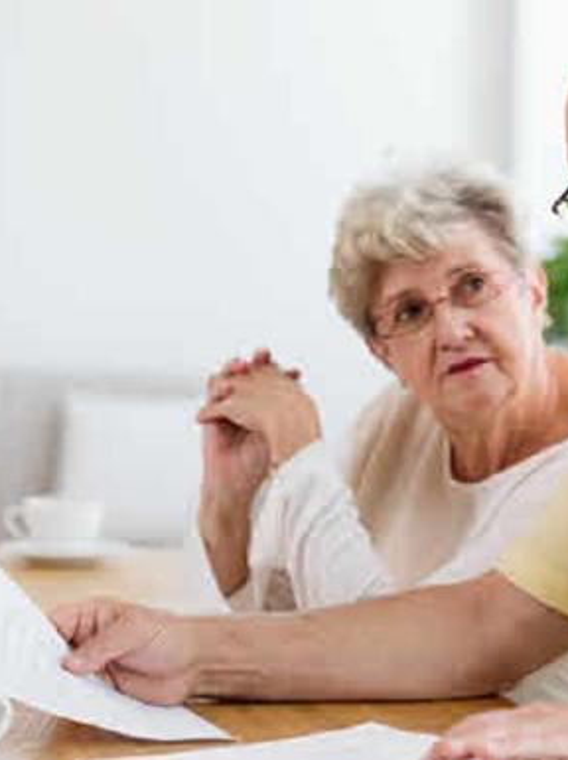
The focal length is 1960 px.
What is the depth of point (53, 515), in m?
2.785
